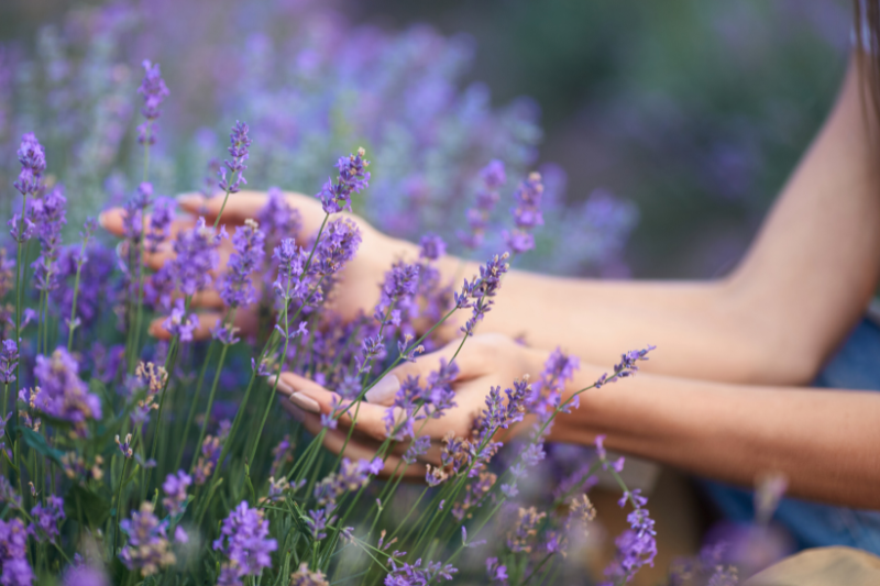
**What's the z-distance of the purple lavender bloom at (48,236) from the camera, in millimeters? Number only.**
451

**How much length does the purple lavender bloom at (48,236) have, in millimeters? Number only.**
53

